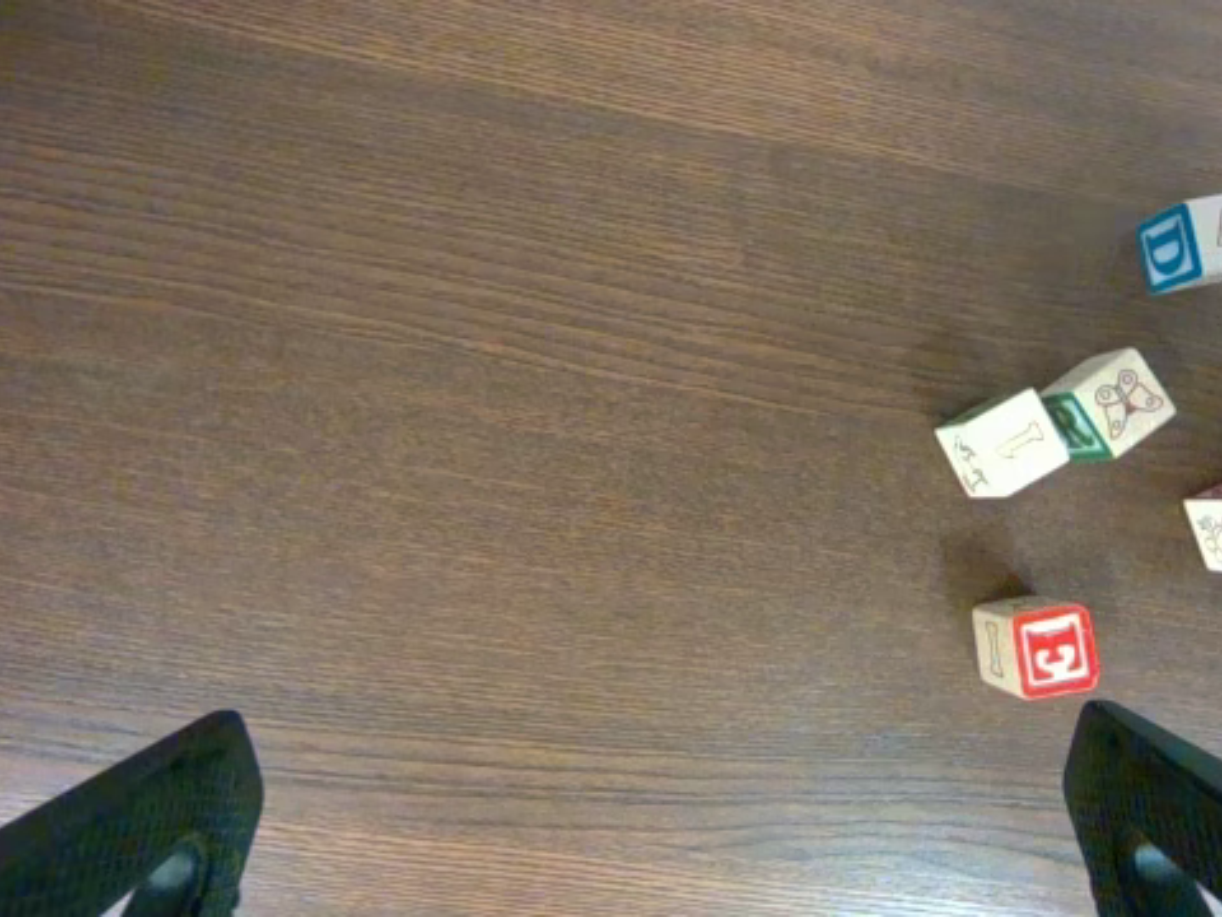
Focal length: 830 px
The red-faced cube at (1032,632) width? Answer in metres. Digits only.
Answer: 0.041
